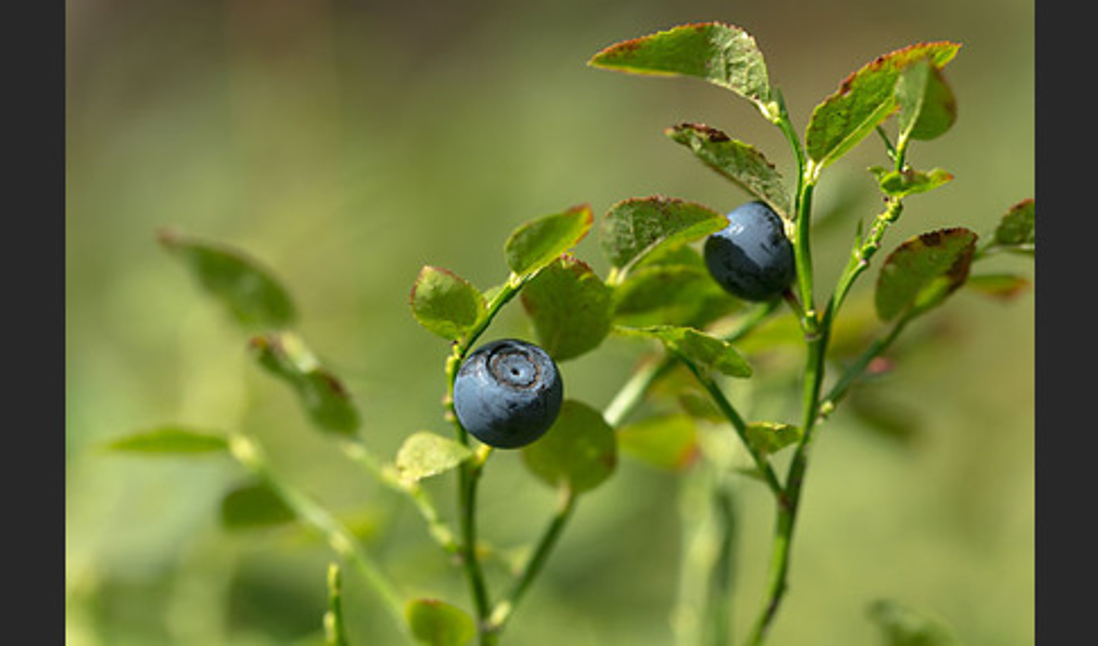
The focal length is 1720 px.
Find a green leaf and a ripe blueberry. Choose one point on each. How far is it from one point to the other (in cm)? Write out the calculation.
Green leaf: pixel (696, 59), depth ≈ 12.6 cm
Ripe blueberry: pixel (507, 394), depth ≈ 12.0 cm
Offset in the image plane ≈ 2.8 cm
Depth offset = 12.6 − 12.0 = 0.6 cm
Distance = √(offset in the image plane² + depth offset²) = √(2.8² + 0.6²) = 2.9 cm
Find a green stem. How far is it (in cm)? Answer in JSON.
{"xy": [319, 525], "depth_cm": 15.2}
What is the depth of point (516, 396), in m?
0.12
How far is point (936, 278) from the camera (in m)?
0.14
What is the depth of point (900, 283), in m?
0.14
